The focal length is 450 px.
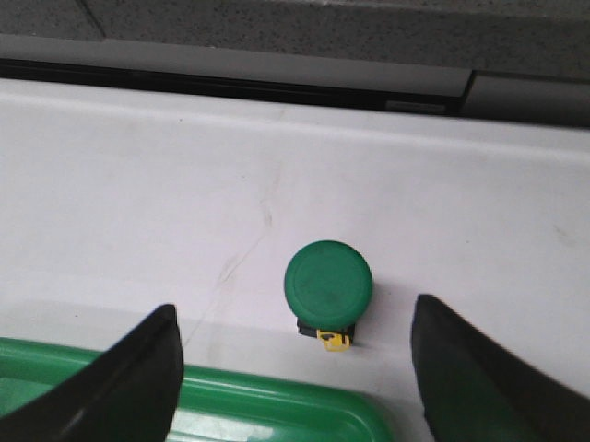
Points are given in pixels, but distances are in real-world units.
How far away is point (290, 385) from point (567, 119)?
234mm

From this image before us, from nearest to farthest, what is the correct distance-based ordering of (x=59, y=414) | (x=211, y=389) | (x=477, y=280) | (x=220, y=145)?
1. (x=59, y=414)
2. (x=211, y=389)
3. (x=477, y=280)
4. (x=220, y=145)

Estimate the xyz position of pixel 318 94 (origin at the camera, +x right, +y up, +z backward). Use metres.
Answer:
(0.013, 0.079, -0.306)

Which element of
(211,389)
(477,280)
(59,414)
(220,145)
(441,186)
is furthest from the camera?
(220,145)

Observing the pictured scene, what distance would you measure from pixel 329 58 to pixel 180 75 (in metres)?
0.109

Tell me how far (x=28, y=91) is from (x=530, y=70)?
0.332 m

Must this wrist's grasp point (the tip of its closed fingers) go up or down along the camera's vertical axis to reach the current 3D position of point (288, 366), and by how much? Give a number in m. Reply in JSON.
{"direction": "down", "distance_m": 0.051}

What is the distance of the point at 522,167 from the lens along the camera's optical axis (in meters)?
0.276

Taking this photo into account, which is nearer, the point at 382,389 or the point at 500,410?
the point at 500,410

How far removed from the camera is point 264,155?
0.967 feet

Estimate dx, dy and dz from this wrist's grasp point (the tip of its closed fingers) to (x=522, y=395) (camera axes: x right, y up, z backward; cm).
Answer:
(3.4, 0.3, 4.6)

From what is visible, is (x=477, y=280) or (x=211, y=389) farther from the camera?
(x=477, y=280)

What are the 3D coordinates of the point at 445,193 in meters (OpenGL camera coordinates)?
(0.089, 0.011, -0.274)

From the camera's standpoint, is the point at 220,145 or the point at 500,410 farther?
the point at 220,145

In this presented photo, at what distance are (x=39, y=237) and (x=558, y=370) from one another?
12.13 inches

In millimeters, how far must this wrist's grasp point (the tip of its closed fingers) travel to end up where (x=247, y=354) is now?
138

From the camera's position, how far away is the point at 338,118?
300 millimetres

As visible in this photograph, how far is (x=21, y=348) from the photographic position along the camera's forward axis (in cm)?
23.3

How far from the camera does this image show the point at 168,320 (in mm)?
103

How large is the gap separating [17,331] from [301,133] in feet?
0.678

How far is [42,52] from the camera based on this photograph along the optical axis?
317 millimetres

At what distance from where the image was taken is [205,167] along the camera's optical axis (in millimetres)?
295

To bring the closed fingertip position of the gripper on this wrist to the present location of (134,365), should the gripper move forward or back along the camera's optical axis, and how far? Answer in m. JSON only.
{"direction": "back", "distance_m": 0.031}

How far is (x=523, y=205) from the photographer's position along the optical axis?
267mm

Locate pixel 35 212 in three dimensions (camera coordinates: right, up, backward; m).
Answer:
(-0.170, -0.001, -0.294)

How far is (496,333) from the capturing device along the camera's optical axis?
0.242 meters

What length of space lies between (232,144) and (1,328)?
0.573 ft
